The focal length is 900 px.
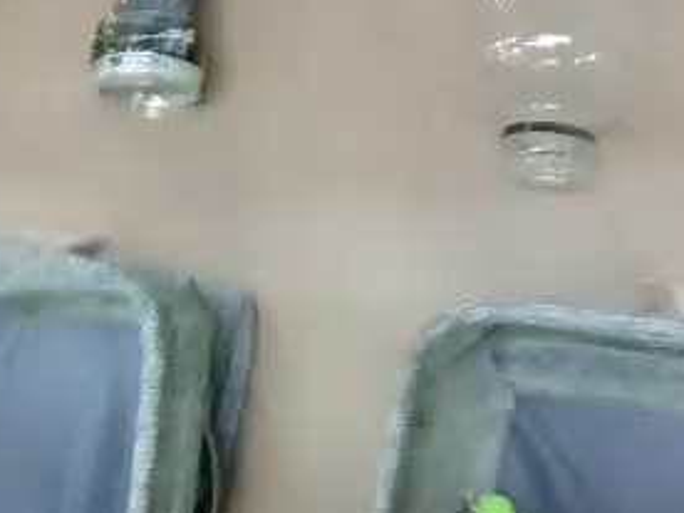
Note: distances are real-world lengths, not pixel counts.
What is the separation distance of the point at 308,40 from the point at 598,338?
209mm

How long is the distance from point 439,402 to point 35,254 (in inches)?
7.23

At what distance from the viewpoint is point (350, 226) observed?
1.414 ft

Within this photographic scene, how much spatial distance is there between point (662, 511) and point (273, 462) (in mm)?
184

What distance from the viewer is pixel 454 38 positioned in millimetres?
435

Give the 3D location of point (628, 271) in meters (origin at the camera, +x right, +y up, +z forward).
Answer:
(0.133, -0.007, 0.401)

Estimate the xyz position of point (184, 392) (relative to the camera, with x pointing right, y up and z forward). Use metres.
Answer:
(-0.063, -0.055, 0.355)

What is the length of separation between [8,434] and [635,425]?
0.315 metres

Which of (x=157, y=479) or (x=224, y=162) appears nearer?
(x=157, y=479)

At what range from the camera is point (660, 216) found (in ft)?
1.317

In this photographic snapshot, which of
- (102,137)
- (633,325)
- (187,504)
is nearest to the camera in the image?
(633,325)

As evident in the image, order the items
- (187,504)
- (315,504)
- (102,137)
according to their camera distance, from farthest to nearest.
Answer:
1. (102,137)
2. (315,504)
3. (187,504)

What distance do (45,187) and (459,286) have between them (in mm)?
229

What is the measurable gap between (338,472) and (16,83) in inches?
11.18

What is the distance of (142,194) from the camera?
457 mm

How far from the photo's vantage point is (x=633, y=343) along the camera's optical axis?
351mm

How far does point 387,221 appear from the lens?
428 millimetres

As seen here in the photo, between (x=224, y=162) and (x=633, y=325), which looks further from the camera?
(x=224, y=162)

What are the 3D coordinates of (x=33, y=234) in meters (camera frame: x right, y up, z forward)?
(-0.165, 0.012, 0.462)

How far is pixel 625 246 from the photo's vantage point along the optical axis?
1.321 feet

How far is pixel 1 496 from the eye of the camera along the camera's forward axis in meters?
0.441

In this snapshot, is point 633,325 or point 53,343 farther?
point 53,343

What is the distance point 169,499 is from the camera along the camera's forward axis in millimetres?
351
